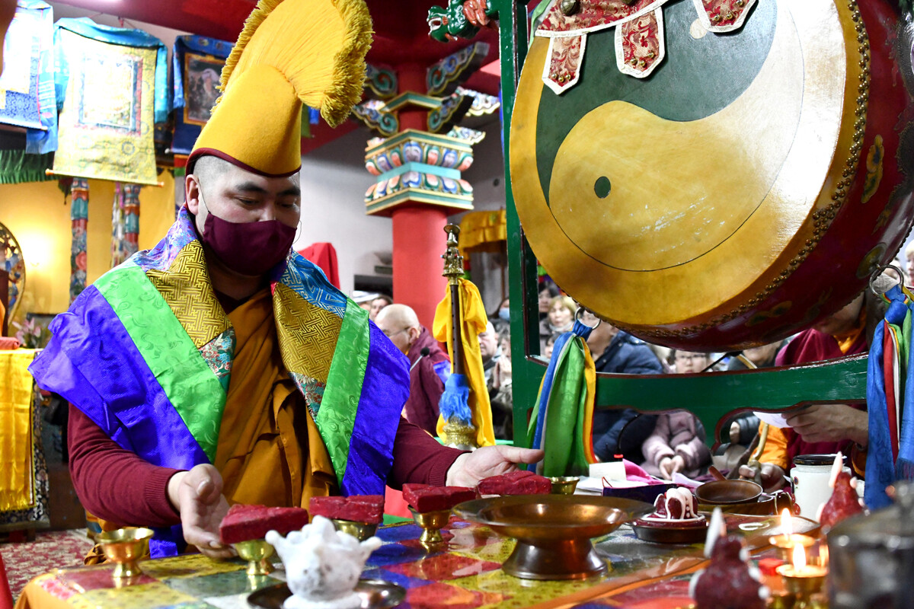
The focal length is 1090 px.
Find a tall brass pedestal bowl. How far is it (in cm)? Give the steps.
Location: (553, 531)
Edges: (454, 511), (650, 511)
Apparent span = 650 − 454 = 196 px
Actual span ≈ 25.4 cm
Depth = focal length × actual span ÷ apparent span = 1090 × 25.4 ÷ 196 = 141.3 cm
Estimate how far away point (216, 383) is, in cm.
185.2
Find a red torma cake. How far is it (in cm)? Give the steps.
Location: (260, 522)
Edges: (219, 527), (307, 515)
Apparent span = √((307 − 219)² + (527 − 515)²) = 89 px
Actual span ≈ 11.6 cm
Depth = focal length × actual span ÷ apparent span = 1090 × 11.6 ÷ 89 = 142.1 cm
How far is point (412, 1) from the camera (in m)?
5.805
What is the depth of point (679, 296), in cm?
187.3
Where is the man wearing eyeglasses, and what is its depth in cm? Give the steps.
Location: (420, 362)
Edges: (399, 304), (434, 434)
Apparent span = √((434 − 399)² + (434 − 304)²) = 135 px
Actual span ≈ 58.8 cm
Depth = focal length × actual span ÷ apparent span = 1090 × 58.8 ÷ 135 = 474.8 cm
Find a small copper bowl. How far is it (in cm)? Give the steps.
Location: (728, 492)
Edges: (695, 493), (760, 490)
Apparent span = √((760 − 695)² + (493 − 490)²) = 65 px
Actual span ≈ 11.4 cm
Depth = focal length × actual span ÷ apparent span = 1090 × 11.4 ÷ 65 = 191.2 cm
